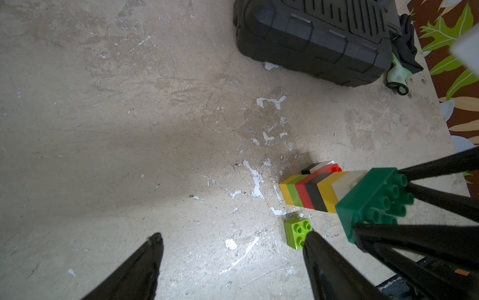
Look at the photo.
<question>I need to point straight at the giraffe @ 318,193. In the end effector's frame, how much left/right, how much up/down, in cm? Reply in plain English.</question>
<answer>The sideways and vertical offset from the gripper's axis to the giraffe @ 318,193 is 9.0 cm to the right and 3.9 cm down.</answer>
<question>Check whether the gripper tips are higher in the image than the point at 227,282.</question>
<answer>Yes.</answer>
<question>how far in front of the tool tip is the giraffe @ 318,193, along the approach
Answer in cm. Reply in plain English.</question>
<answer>The approach-axis offset between the TCP and the giraffe @ 318,193 is 8.2 cm.</answer>
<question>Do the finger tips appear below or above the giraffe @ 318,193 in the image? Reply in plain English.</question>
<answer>The finger tips appear below the giraffe @ 318,193 in the image.</answer>
